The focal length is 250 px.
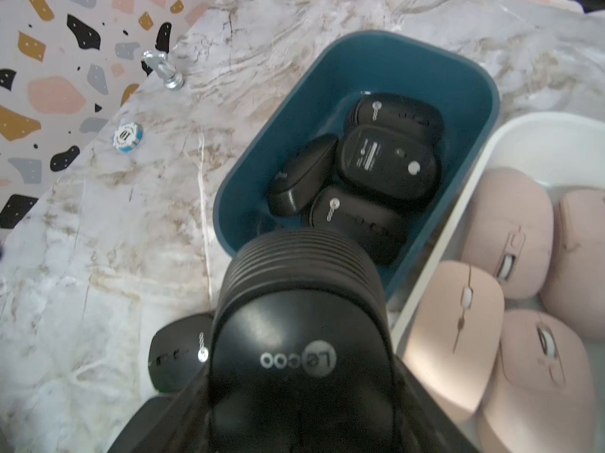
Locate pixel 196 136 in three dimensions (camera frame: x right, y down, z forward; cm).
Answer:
(-14.0, -11.0, 33.4)

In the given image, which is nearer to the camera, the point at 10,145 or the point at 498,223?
the point at 498,223

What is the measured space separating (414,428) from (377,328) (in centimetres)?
2.7

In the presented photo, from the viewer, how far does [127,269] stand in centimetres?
29.3

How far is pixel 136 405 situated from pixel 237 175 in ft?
0.748

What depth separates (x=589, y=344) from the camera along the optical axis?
19.1 centimetres

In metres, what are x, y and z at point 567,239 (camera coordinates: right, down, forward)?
(0.202, 0.009, 0.192)

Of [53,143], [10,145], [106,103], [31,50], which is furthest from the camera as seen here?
[106,103]

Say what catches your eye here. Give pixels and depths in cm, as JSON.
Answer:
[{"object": "black-mice bin", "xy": [339, 62], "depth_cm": 26.1}, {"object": "black mouse", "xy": [301, 313], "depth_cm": 7.0}, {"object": "white bin", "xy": [516, 129], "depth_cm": 19.4}]

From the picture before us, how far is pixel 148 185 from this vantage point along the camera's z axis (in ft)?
1.065

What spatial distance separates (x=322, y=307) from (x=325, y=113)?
0.261m

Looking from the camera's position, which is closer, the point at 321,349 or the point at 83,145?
the point at 321,349

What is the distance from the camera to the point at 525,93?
0.266 metres

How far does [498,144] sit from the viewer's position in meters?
0.196

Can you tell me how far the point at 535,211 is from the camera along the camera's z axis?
0.195m

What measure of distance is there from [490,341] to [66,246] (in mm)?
454

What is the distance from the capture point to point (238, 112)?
333 mm

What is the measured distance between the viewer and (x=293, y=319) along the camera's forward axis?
0.069m
